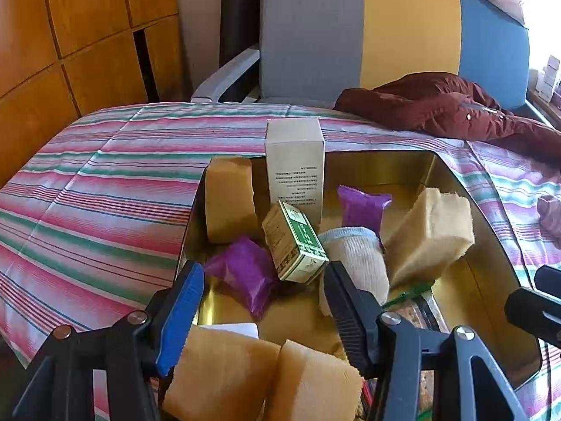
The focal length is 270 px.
**Question:** In the frame, is the purple wrapper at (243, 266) to the right or to the left of the gold tray at (470, 293)?
**Answer:** Left.

**Question:** To reach the purple wrapper, does the red cloth at (441, 105) need to go left or right, judging by the image?
**Answer:** Left.

**Question:** To get the purple wrapper over to the red cloth at (441, 105), would it have to move closer to the camera or farther from the camera?
**Answer:** Farther.

